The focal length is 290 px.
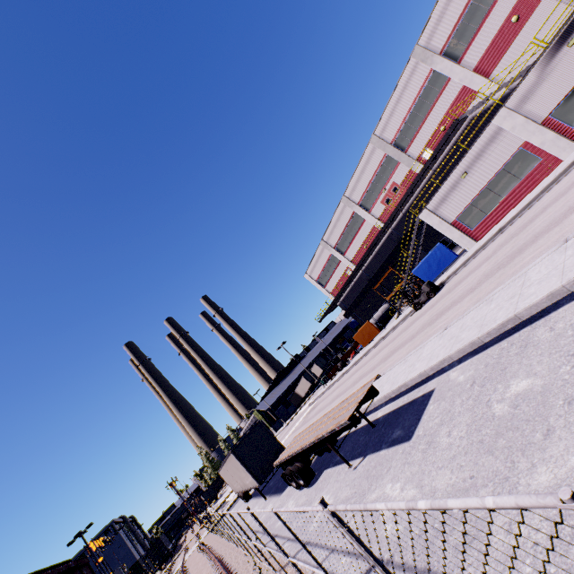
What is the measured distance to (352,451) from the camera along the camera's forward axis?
1193 cm

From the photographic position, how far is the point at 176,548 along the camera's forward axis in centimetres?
6266

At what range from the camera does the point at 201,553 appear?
23797 mm

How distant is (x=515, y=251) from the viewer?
1280cm

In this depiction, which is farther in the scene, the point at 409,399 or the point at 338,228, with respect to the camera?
the point at 338,228

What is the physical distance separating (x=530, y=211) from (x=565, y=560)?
61.5 ft

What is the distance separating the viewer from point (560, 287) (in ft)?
21.4

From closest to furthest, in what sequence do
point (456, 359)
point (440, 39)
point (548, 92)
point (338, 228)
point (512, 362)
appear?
1. point (512, 362)
2. point (456, 359)
3. point (548, 92)
4. point (440, 39)
5. point (338, 228)

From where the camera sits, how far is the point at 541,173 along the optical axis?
61.6 feet

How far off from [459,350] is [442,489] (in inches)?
180

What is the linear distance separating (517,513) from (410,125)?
33.5m

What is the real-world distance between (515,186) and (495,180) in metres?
1.30

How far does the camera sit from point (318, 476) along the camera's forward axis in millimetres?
13398

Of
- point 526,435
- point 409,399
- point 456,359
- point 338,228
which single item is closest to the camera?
point 526,435

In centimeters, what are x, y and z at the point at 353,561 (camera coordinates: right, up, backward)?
(132, -541, -565)

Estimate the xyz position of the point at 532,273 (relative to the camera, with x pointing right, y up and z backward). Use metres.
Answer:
(7.23, 0.41, -8.46)

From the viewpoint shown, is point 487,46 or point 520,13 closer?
point 520,13

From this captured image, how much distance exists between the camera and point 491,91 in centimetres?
2402

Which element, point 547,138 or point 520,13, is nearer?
point 547,138

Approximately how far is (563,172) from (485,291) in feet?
32.9

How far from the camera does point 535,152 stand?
1847 cm

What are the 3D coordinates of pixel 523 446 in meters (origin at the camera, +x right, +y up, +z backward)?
(3.87, -2.61, -4.70)

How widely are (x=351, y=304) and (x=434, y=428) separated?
37642 mm
